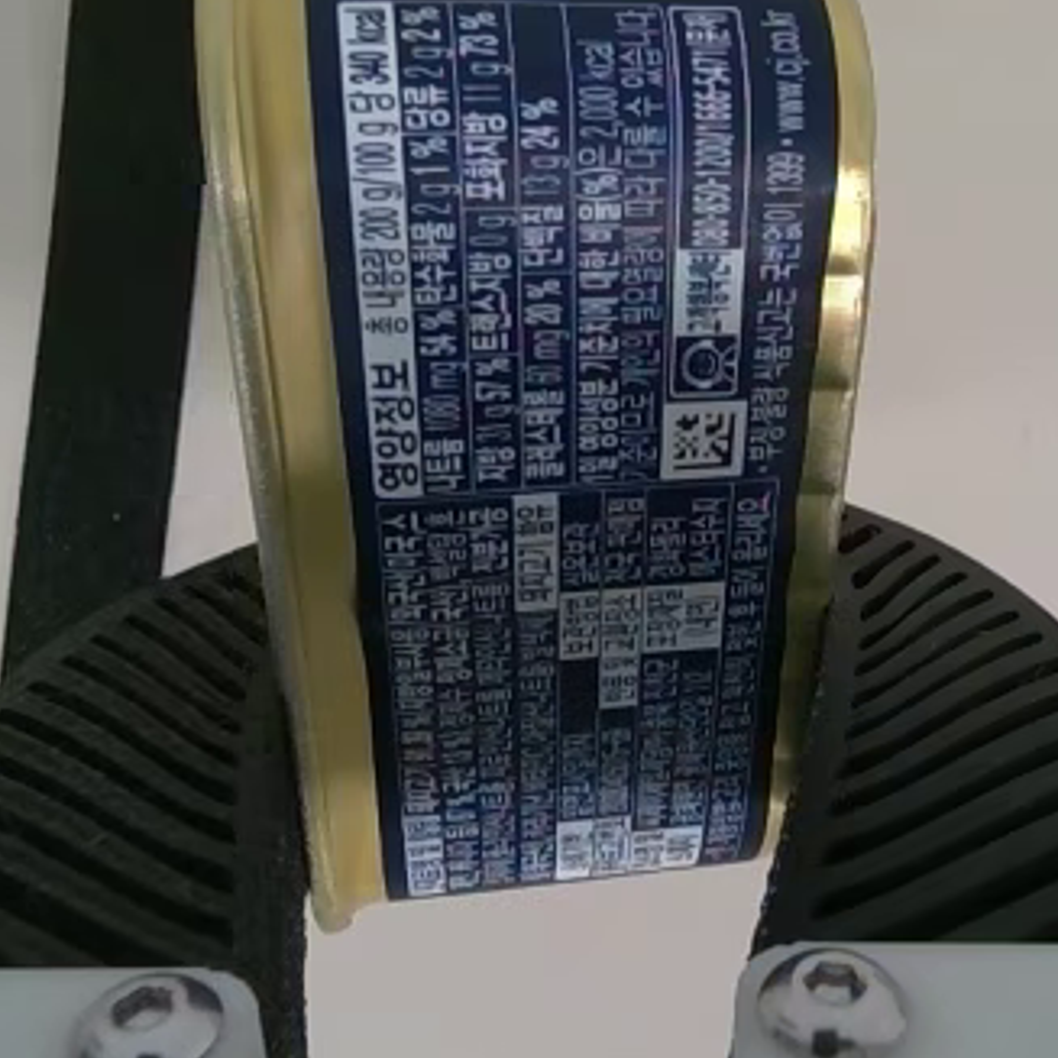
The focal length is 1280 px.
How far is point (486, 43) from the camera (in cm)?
8.1
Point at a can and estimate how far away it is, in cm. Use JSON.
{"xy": [577, 386], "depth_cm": 9.0}
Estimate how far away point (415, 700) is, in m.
0.098
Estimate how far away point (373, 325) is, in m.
0.085
